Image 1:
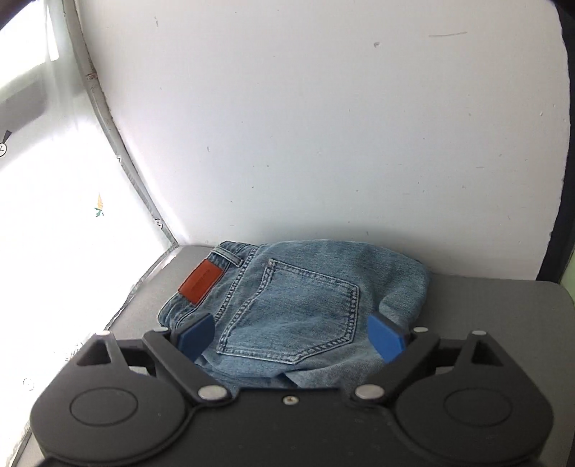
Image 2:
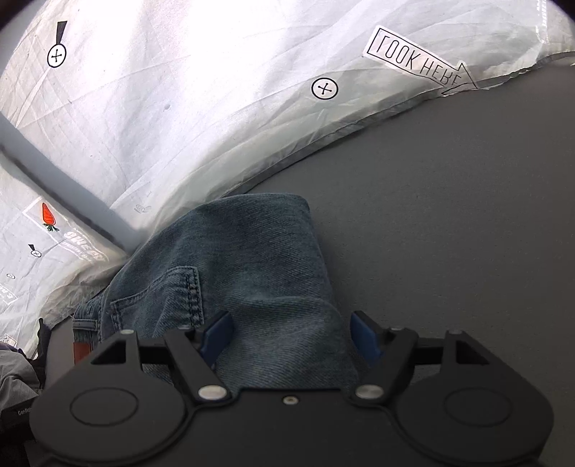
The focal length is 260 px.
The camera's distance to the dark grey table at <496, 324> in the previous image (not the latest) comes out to 213 mm.
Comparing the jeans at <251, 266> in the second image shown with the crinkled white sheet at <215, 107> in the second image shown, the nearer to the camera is the jeans.
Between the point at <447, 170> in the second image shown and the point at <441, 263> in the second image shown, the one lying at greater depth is the point at <447, 170> in the second image shown.
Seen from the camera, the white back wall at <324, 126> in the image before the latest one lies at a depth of 286 mm.
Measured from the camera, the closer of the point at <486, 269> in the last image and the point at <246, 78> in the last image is the point at <486, 269> in the last image.
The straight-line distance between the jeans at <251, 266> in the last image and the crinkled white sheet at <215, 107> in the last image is 196 mm.
